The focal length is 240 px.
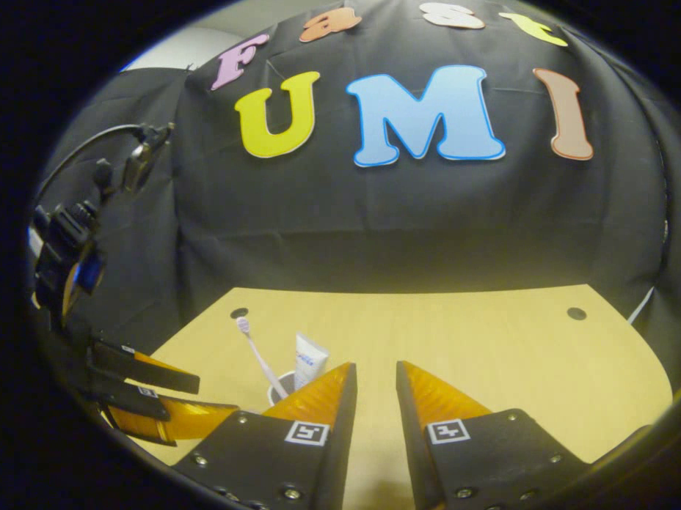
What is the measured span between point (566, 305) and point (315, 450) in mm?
624

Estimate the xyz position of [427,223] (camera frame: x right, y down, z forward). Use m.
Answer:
(0.197, -0.086, 0.528)

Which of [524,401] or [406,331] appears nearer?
[524,401]

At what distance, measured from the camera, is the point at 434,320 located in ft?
1.553

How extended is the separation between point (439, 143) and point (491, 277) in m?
0.380

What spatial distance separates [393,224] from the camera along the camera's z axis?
563 millimetres

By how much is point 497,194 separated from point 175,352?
859 mm

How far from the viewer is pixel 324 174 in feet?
1.915

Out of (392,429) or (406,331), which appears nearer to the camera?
(392,429)

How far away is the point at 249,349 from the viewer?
0.452 metres

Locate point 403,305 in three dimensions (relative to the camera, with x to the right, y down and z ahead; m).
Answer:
(0.152, 0.137, 0.555)

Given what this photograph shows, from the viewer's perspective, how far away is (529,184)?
0.391 meters

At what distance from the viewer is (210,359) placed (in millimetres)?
417

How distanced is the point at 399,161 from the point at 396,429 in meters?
0.573

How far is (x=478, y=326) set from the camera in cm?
41.4

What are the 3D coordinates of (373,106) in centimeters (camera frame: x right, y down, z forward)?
(6.2, -40.0, 46.7)

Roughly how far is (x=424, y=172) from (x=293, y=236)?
1.300 feet

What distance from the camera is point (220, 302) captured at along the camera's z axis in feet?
2.272

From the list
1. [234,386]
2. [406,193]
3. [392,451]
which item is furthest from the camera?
[406,193]

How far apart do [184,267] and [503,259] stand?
1.099 meters

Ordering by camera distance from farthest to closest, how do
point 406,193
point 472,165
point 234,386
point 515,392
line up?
1. point 406,193
2. point 472,165
3. point 234,386
4. point 515,392

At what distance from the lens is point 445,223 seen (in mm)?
510
